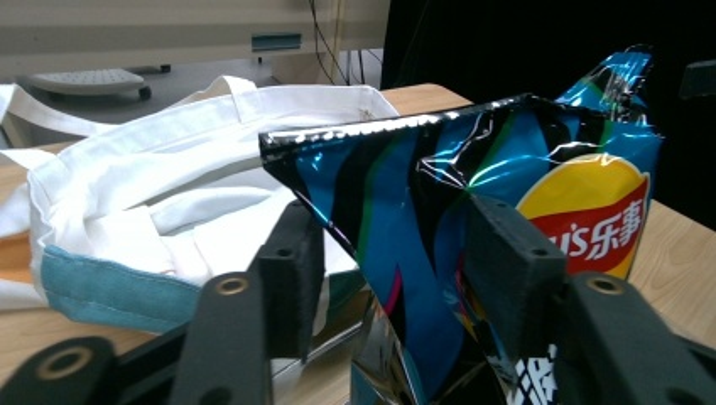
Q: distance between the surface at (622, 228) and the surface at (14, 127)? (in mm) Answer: 1558 millimeters
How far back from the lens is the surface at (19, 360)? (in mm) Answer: 218 millimeters
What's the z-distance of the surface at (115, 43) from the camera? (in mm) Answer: 1168 millimeters
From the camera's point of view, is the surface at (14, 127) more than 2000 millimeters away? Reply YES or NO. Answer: NO
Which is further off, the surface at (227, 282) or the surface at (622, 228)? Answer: The surface at (622, 228)
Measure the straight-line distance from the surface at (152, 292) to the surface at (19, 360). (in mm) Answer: 127 millimeters
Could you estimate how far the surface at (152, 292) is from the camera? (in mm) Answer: 172 millimeters
